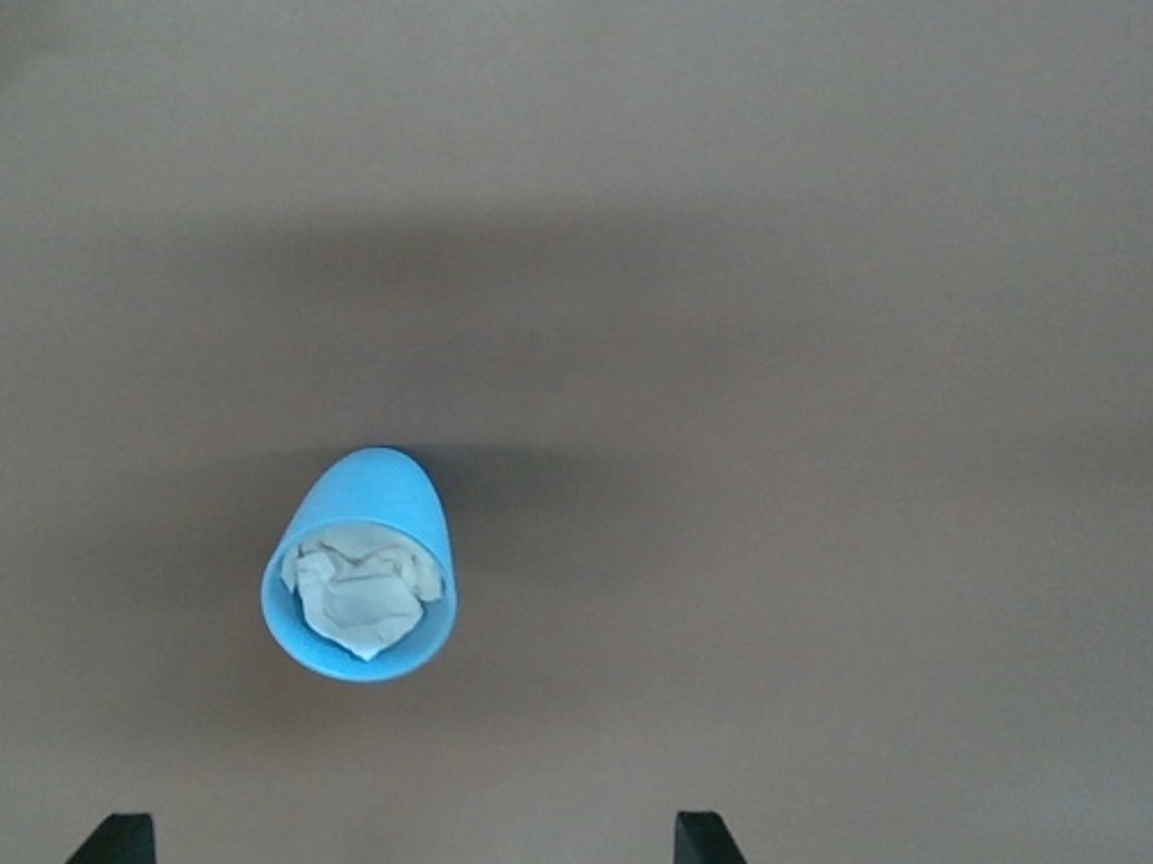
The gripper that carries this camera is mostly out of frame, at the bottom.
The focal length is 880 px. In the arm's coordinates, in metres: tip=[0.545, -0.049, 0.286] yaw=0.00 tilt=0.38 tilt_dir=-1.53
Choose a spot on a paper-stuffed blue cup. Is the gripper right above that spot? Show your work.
Paper-stuffed blue cup: pixel (358, 596)
Spot straight below the gripper: (438, 358)
Gap right in the picture ≈ -0.039 m
Gap up in the picture ≈ -0.089 m
Picture right, in the arm's axes = (cos(yaw), sin(yaw)) = (cos(0.00), sin(0.00)) = (1.000, 0.000)
Picture up, in the arm's axes = (-sin(yaw), cos(yaw)) = (0.000, 1.000)
Move = gap right * picture right + gap up * picture up = -0.039 * (1.000, 0.000) + (-0.089) * (0.000, 1.000) = (-0.039, -0.089) m
New position = tip + move = (0.545, -0.049) + (-0.039, -0.089) = (0.506, -0.138) m
Length of the move = sqrt((-0.039)^2 + (-0.089)^2) = 0.097 m
Lined up (within 0.02 m)? 0.097 >= 0.02, so no
